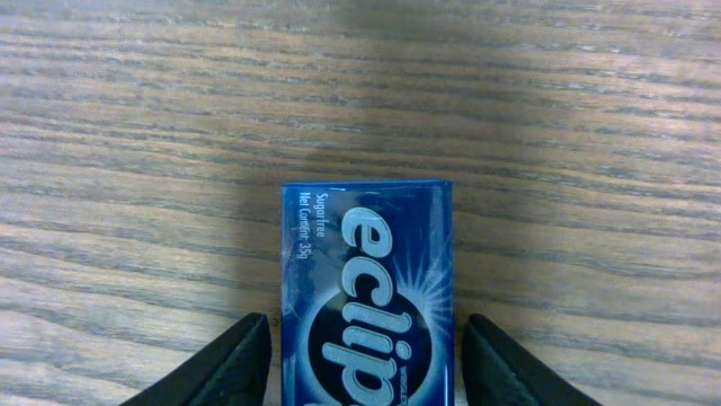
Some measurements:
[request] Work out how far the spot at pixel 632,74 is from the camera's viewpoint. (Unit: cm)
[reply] about 9.8 cm
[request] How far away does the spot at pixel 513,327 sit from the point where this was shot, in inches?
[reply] about 3.9 in
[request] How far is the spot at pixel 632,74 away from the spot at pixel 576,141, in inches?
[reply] about 0.9 in
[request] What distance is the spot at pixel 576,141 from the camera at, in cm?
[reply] about 9.9 cm
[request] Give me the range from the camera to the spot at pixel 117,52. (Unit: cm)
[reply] about 10.8 cm
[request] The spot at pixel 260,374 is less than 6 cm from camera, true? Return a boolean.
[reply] false
